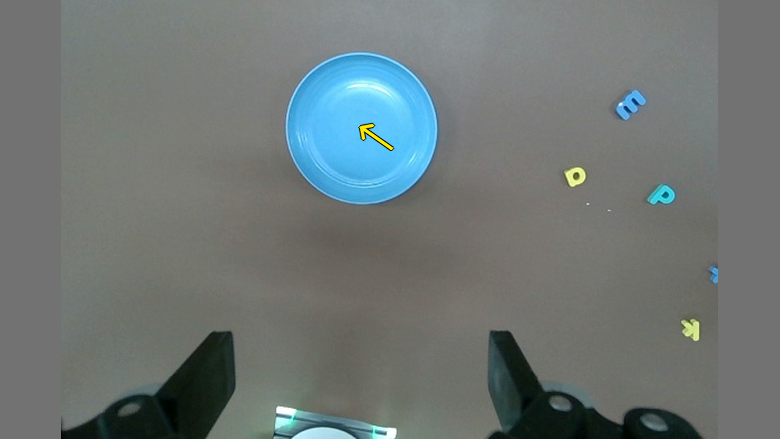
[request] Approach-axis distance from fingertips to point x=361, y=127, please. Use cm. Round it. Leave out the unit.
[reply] 42
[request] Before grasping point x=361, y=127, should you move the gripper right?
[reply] No
